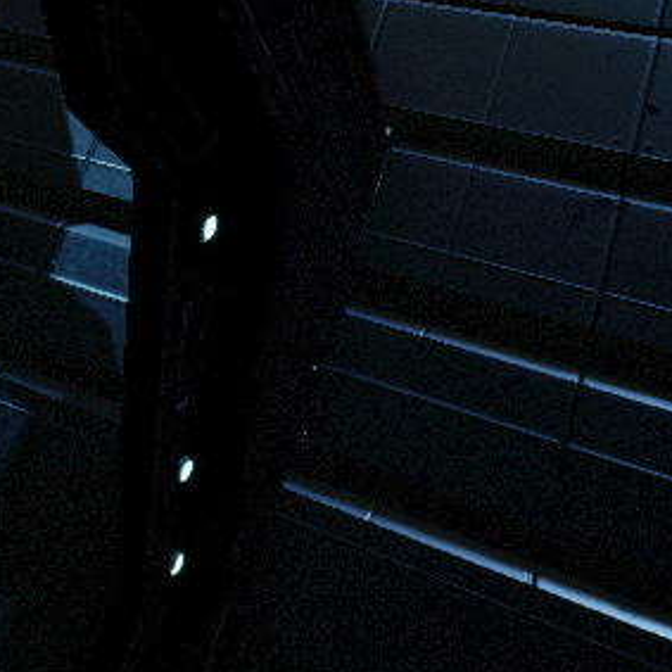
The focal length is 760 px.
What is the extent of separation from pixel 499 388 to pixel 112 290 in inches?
85.3

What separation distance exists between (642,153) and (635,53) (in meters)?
0.59

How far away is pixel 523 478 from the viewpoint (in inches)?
148

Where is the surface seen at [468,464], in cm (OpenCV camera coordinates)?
(61, 57, 381)

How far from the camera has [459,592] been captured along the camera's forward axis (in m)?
3.72

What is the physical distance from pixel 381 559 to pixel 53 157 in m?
2.98

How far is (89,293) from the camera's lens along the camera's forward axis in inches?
169

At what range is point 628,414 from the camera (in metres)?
3.73

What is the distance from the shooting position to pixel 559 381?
3807 mm

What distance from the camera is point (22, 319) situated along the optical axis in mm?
4344

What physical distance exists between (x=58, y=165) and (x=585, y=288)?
10.3ft

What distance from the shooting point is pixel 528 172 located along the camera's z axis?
4.10m

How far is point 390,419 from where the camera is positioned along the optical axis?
12.8 ft

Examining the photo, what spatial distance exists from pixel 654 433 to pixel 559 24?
2.23 metres

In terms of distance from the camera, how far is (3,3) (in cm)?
508

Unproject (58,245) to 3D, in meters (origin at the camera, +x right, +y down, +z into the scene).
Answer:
(-1.67, -0.54, 4.40)

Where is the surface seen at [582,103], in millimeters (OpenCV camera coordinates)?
(1310, -1258, 4036)
